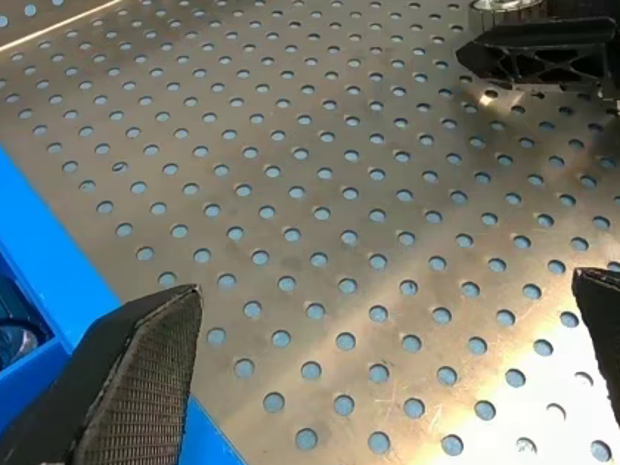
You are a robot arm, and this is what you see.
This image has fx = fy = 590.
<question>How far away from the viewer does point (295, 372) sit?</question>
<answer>approx. 7.1 inches</answer>
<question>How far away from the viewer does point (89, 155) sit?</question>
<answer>approx. 9.7 inches</answer>
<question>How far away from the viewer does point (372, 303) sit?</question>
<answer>approx. 7.7 inches</answer>
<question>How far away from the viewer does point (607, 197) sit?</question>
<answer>approx. 8.7 inches</answer>
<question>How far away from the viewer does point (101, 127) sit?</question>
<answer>approx. 10.0 inches</answer>
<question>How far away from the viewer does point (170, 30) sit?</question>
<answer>approx. 11.7 inches</answer>
